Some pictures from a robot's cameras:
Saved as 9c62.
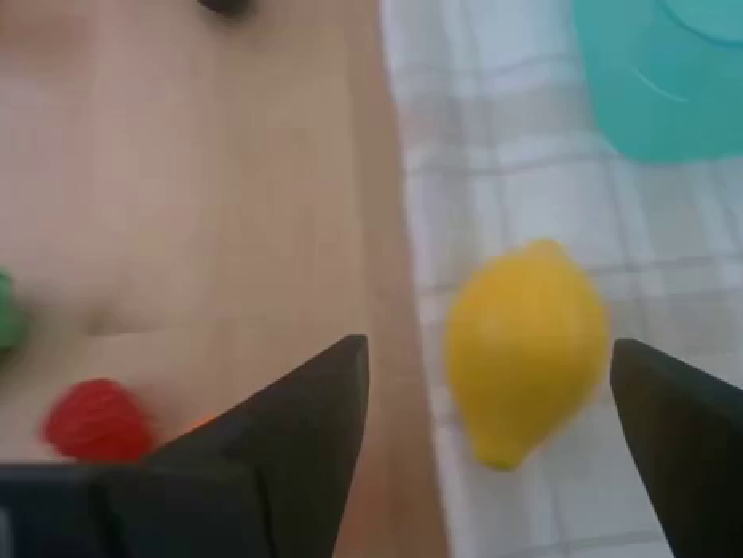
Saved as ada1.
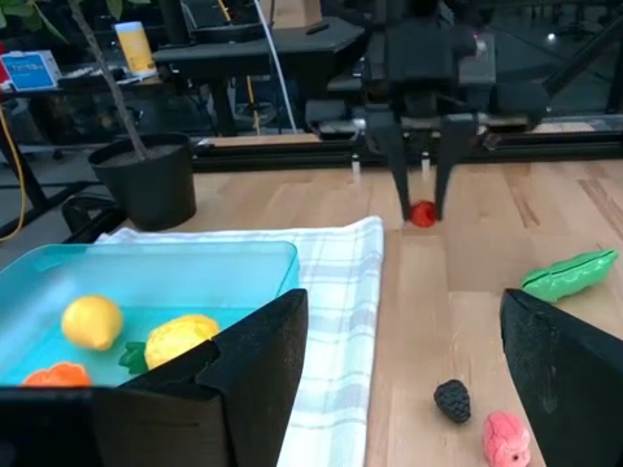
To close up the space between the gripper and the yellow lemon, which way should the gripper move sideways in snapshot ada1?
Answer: left
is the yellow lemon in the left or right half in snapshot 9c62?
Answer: right
